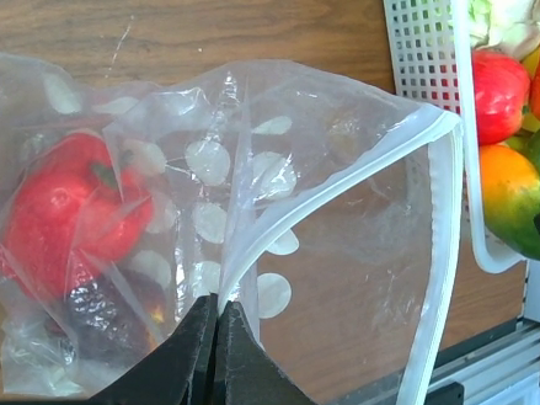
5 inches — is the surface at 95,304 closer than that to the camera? no
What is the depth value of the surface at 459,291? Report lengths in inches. 22.6 inches
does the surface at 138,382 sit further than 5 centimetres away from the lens yes
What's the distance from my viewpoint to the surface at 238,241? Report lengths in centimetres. 14.3 centimetres
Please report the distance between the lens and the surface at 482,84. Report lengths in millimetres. 380 millimetres
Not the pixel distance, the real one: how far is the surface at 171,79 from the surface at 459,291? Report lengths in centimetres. 42.2 centimetres
